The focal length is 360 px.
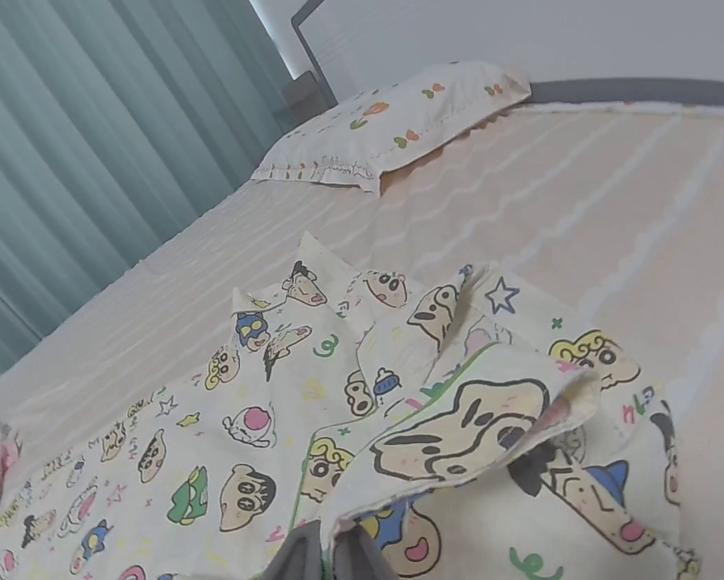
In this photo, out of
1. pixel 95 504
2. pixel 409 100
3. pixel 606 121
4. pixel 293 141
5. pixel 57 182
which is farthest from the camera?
pixel 57 182

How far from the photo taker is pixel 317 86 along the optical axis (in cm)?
133.4

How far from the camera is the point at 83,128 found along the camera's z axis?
1174mm

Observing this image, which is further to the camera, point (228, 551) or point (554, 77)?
point (554, 77)

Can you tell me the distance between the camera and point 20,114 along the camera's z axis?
101.6cm

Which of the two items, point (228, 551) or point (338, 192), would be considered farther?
point (338, 192)

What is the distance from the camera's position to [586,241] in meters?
0.28

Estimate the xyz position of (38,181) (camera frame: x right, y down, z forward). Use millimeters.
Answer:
(-1299, -495, 1127)

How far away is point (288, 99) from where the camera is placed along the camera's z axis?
1509mm

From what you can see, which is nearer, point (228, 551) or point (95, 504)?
point (228, 551)

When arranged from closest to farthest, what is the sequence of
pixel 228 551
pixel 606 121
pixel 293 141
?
1. pixel 228 551
2. pixel 606 121
3. pixel 293 141

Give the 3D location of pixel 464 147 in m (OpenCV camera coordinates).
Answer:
(0.167, -0.229, 0.569)

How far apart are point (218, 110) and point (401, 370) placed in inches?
64.18

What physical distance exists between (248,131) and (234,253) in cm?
115.3

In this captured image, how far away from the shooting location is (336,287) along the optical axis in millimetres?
351

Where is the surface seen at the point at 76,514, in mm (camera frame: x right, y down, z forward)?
(-275, 213, 245)

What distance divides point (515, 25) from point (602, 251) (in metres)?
0.61

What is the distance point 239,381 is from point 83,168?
4.891 ft

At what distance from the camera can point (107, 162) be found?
1265 millimetres

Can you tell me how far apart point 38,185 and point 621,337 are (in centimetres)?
180.1

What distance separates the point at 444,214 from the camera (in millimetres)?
410

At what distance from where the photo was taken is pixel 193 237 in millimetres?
997

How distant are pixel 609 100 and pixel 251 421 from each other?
28.26 inches
